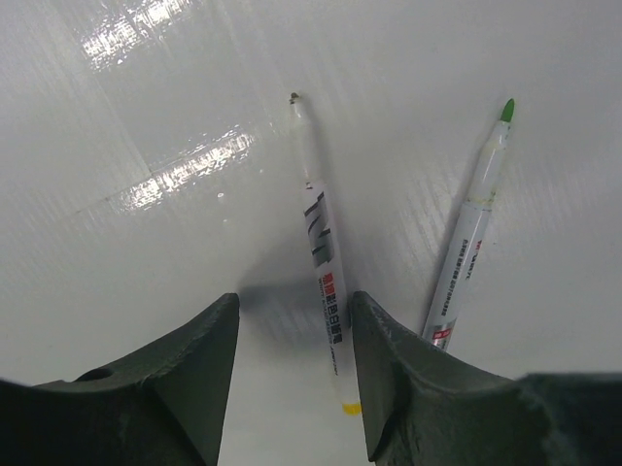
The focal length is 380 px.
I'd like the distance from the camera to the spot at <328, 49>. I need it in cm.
Around 12.0 cm

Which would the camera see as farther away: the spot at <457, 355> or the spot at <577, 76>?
The spot at <457, 355>

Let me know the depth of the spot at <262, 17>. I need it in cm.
Around 11.8 cm

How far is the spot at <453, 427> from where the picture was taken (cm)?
Around 5.1 cm

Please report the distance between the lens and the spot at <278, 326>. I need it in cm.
Around 15.6 cm

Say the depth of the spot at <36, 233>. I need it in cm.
Around 14.8 cm

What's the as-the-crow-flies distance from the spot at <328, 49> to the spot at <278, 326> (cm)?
Around 10.5 cm

